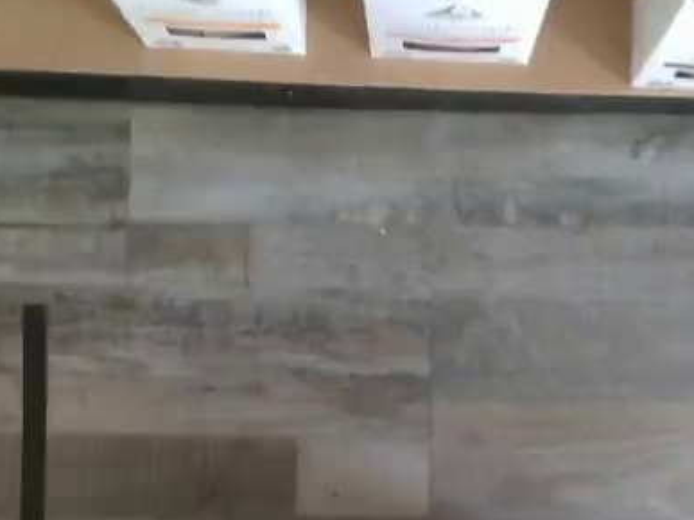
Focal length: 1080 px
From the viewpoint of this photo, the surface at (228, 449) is 34.2in away.
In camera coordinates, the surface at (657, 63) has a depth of 29.7in.
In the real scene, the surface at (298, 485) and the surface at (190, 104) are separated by 12.7in, point to point.
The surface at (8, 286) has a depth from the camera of 35.4in.
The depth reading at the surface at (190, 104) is 35.9in.
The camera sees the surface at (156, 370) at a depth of 34.7in.
